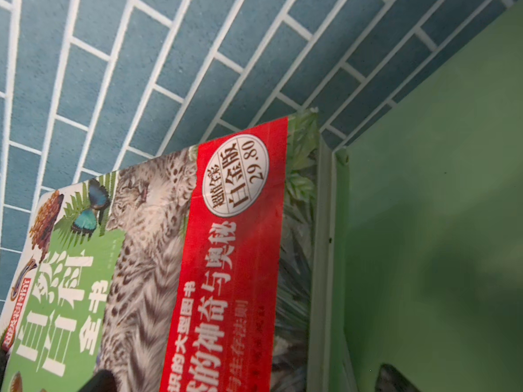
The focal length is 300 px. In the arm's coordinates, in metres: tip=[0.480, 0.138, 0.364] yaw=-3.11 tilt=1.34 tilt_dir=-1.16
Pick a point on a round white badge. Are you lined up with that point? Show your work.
Round white badge: at (237, 168)
Where the gripper would land if lowered vertically: (247, 384)
Offset right in the image ~ 0.010 m, ignoring height (the point only appears left of the landing spot because of the viewpoint)
Offset up in the image ~ 0.080 m
Image right, in the arm's axes = (cos(yaw), sin(yaw)) = (cos(-3.11), sin(-3.11)) = (-1.000, -0.032)
Image up, in the arm's axes = (-sin(yaw), cos(yaw)) = (0.032, -1.000)
Move = offset right * image right + offset up * image up = 0.010 * (-1.000, -0.032) + 0.080 * (0.032, -1.000) = (-0.007, -0.080) m
Target = tip + move = (0.480, 0.138) + (-0.007, -0.080) = (0.473, 0.058) m
Distance to move = sqrt((-0.007)**2 + (-0.080)**2) = 0.080 m
Lined up (within 0.02 m)? 0.080 >= 0.02, so no
